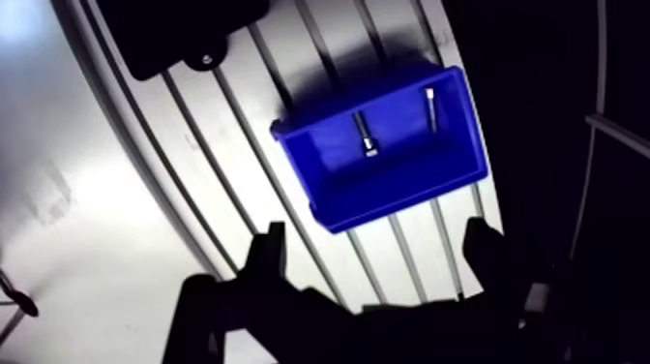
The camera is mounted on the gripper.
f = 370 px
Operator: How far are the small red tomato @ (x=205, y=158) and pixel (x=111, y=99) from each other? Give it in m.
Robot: not in view
Operator: dist pixel (x=487, y=201) to pixel (x=561, y=248)? Give it in m.
Robot: 1.608 meters
Operator: How far from the camera would you say the blue bin @ (x=406, y=184) is? Give it in m.
Robot: 0.334 meters
Operator: Taking pixel (x=362, y=79) as the closer one, how much farther is pixel (x=584, y=110)? Give it in m.
Robot: 0.907 meters
